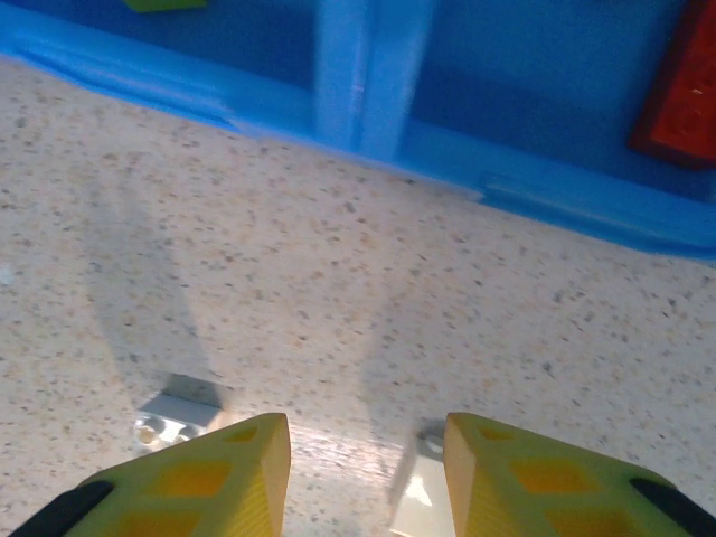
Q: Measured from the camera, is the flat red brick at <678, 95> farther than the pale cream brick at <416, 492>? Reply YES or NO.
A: NO
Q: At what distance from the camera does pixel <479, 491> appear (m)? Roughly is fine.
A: That's 0.07 m.
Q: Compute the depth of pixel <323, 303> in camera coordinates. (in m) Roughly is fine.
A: Roughly 0.20 m.
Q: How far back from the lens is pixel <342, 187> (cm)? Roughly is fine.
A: The depth is 19 cm.
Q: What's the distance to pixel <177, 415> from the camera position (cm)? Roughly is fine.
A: Roughly 19 cm from the viewpoint.
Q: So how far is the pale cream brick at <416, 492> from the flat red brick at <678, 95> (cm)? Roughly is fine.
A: About 18 cm.
